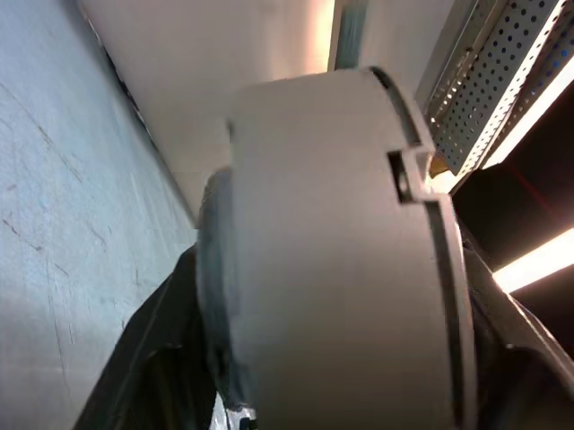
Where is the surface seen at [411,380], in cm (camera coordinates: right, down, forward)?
(2.2, 2.9, 6.1)

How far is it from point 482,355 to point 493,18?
0.728 metres

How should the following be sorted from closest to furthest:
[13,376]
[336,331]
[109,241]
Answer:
[336,331]
[13,376]
[109,241]

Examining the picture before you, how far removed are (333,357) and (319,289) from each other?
12 mm

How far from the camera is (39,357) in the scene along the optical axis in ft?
0.399

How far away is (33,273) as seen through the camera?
13.7 cm

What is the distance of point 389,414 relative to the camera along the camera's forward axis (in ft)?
0.201

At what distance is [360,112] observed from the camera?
6.9 cm

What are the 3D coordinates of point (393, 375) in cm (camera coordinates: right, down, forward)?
(1.9, 2.8, 6.1)

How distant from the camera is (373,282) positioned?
61 millimetres

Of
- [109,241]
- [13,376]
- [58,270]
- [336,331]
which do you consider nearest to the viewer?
[336,331]

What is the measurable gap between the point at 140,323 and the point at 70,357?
9.8 cm

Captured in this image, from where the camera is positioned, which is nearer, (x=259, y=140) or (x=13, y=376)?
(x=259, y=140)

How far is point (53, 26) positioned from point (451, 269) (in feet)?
1.162

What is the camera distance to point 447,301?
62mm

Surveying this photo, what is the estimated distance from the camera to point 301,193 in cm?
6.4

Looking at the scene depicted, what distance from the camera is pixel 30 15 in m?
0.242

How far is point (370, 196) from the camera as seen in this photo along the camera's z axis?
0.207 feet

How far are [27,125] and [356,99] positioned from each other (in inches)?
7.19

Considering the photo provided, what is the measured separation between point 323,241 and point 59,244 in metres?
0.153

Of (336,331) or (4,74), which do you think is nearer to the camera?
(336,331)

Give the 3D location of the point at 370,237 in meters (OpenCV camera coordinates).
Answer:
(0.015, 0.003, 0.062)
